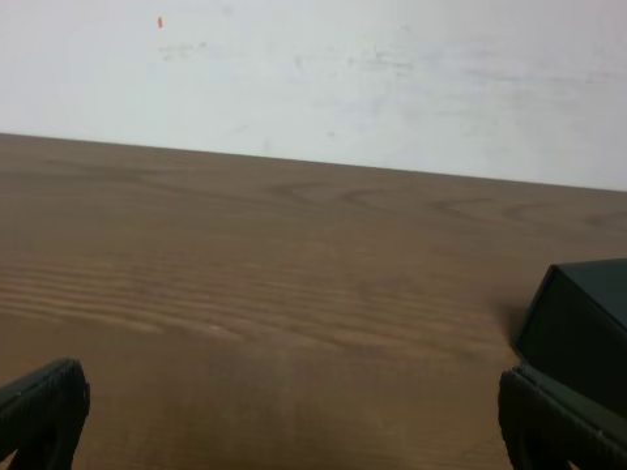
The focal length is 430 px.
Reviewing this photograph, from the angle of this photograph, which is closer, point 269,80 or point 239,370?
point 239,370

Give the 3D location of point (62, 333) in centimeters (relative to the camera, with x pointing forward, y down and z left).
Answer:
(30.5, 7.3, 18.6)

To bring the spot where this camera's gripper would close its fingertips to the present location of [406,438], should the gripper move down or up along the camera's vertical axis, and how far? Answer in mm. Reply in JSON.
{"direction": "down", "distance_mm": 93}

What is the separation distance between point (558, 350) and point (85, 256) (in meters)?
0.39

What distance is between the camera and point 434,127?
0.58m

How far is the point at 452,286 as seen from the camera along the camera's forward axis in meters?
0.40

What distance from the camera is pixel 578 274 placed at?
28.9 centimetres

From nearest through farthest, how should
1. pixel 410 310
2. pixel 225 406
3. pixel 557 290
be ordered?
1. pixel 225 406
2. pixel 557 290
3. pixel 410 310

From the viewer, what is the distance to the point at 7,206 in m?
0.44

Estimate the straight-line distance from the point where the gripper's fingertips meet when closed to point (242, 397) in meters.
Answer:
0.20

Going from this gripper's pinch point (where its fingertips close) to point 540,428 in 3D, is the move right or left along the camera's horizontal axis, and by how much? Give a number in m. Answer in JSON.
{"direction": "right", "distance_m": 0.048}

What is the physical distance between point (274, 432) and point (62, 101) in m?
0.56

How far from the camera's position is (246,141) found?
0.60 metres

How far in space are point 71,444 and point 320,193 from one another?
46.2 centimetres

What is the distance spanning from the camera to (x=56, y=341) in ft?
0.98

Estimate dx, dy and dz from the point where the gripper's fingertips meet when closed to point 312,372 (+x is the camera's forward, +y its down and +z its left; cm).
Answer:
(20.5, 6.4, -0.4)

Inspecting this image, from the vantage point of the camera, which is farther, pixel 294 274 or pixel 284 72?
pixel 284 72

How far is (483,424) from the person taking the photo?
0.28 m

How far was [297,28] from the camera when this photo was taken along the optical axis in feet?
1.72

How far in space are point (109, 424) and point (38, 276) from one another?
0.17m

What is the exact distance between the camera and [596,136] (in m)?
0.59

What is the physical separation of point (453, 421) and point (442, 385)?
28mm

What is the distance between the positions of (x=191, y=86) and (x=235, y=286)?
32.7 cm

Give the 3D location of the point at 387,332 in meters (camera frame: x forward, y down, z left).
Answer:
(0.342, 0.078, -0.059)

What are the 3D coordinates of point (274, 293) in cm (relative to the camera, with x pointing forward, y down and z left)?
(36.9, 5.1, 3.4)

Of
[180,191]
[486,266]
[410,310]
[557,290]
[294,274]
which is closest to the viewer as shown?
[557,290]

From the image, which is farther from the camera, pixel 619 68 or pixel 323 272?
pixel 619 68
